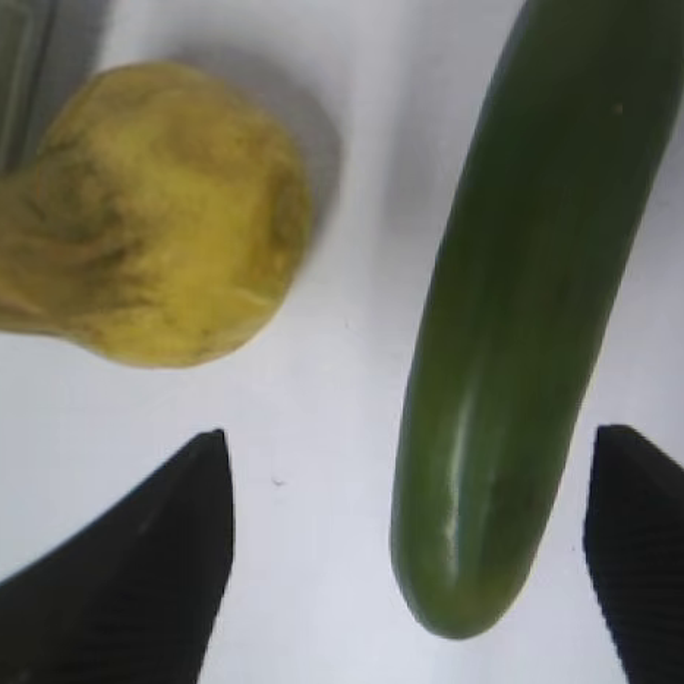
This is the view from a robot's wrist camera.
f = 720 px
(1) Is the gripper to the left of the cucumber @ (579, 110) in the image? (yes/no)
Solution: yes
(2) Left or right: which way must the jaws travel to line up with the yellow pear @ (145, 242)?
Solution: left
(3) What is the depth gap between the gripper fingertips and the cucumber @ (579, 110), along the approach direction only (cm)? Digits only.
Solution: 5.7
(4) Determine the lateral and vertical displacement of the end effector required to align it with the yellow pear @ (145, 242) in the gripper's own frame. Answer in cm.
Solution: left: 5.3; up: 2.7
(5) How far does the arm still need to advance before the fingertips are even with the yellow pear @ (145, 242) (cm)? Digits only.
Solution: 4.4
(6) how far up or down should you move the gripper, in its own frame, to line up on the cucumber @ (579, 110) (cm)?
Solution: up: 5.1
